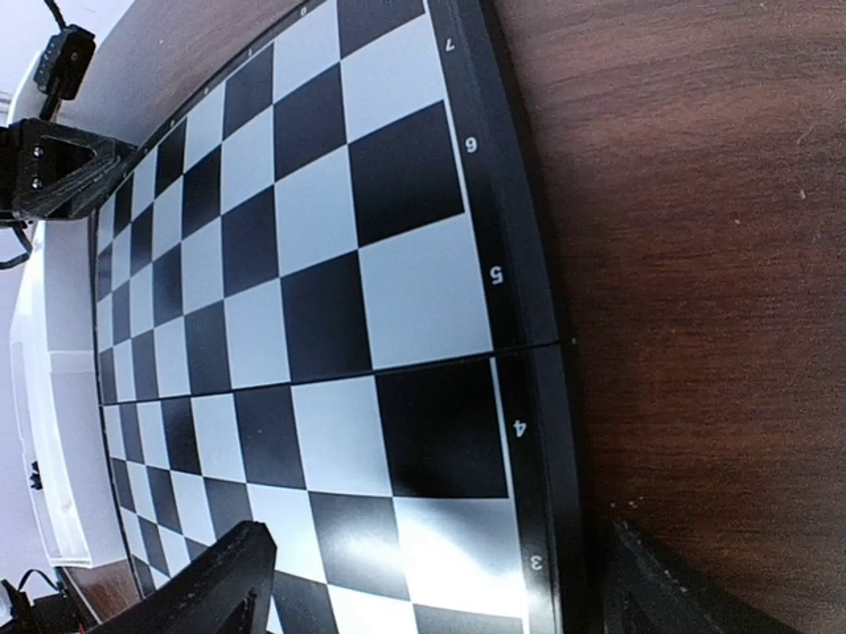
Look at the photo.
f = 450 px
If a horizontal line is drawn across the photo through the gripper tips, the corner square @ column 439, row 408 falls above it.
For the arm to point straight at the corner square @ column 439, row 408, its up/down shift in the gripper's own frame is 2.4 cm up.
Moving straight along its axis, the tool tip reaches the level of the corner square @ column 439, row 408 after 2.4 cm.
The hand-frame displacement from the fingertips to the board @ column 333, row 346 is 2.8 cm to the left, 3.0 cm up and 4.6 cm forward.
